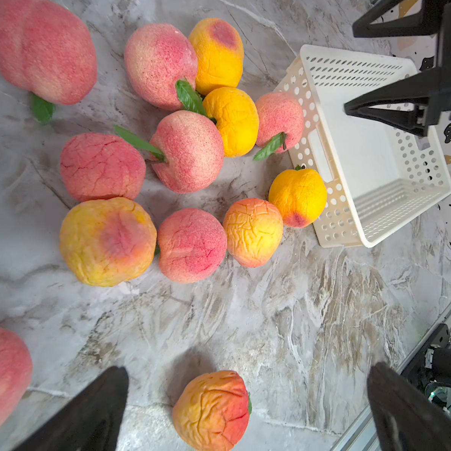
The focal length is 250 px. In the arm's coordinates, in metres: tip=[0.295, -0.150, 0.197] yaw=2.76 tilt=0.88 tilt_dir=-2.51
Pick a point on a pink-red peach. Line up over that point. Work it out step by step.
Pink-red peach: at (192, 237)
Going straight down, the gripper lands at: (145, 331)
Gap right in the image ≈ 0.019 m
Gap up in the image ≈ 0.076 m
Image right, in the arm's axes = (cos(yaw), sin(yaw)) = (cos(2.76), sin(2.76)) = (-0.928, 0.372)
Image up, in the arm's axes = (-sin(yaw), cos(yaw)) = (-0.372, -0.928)
Move = gap right * image right + gap up * image up = 0.019 * (-0.928, 0.372) + 0.076 * (-0.372, -0.928) = (-0.046, -0.063) m
New position = tip + move = (0.295, -0.150) + (-0.046, -0.063) = (0.249, -0.213) m
Length of the move = sqrt((-0.046)^2 + (-0.063)^2) = 0.078 m
Lined up already (within 0.02 m)? 0.078 >= 0.02, so no
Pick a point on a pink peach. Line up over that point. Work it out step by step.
Pink peach: at (162, 61)
Going straight down, the gripper lands at: (145, 331)
Gap right in the image ≈ -0.019 m, ignoring height (the point only appears right of the landing spot because of the viewpoint)
Gap up in the image ≈ 0.225 m
Image right, in the arm's axes = (cos(yaw), sin(yaw)) = (cos(2.76), sin(2.76)) = (-0.928, 0.372)
Image up, in the arm's axes = (-sin(yaw), cos(yaw)) = (-0.372, -0.928)
Move = gap right * image right + gap up * image up = -0.019 * (-0.928, 0.372) + 0.225 * (-0.372, -0.928) = (-0.066, -0.216) m
New position = tip + move = (0.295, -0.150) + (-0.066, -0.216) = (0.229, -0.366) m
Length of the move = sqrt((-0.066)^2 + (-0.216)^2) = 0.226 m
Lined up already (within 0.02 m)? 0.226 >= 0.02, so no
